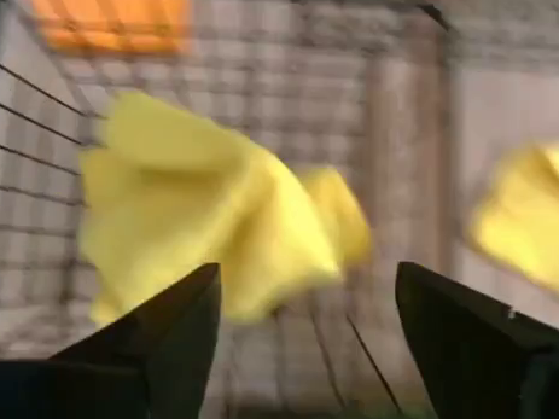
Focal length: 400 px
need to line up on the orange towel located at (150, 17), how much each way
Reply in plain English.

Go 4.7 inches left and 3.7 inches up.

find the forward offset of the yellow towel located at (198, 201) from the fingertips along the gripper's pointing direction
Reply in plain English.

Estimated 4.3 inches.

Approach-axis distance from fingertips to the orange towel located at (150, 17), please. Reply in plain English.

Something like 10.9 inches.

Which side would I find the yellow towel located at (198, 201) on relative to my fingers, left or right? Reply in plain English.

Looks like left.

